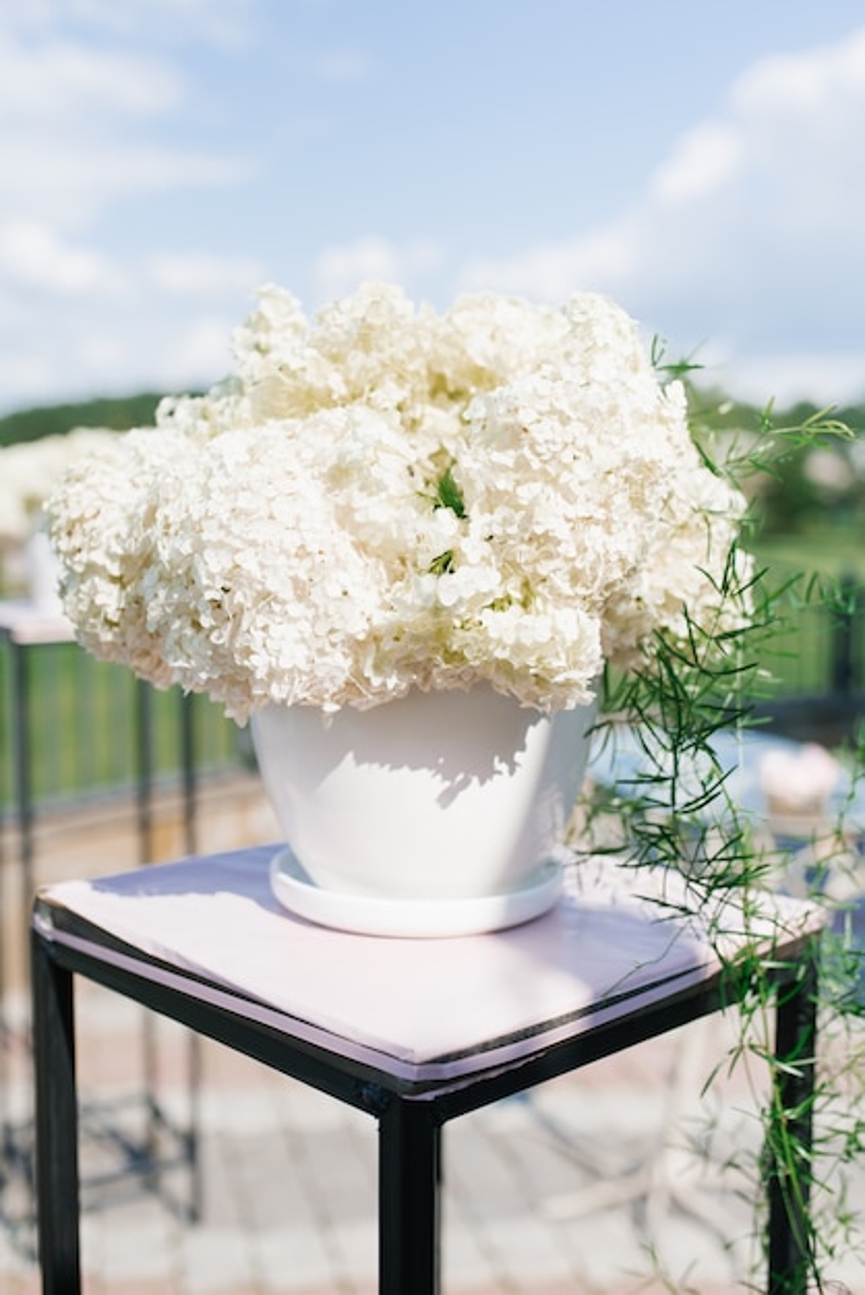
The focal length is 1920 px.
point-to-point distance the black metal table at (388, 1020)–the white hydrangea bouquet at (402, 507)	26.2 cm
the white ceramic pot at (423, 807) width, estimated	16.2 cm
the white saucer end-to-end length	15.5 cm
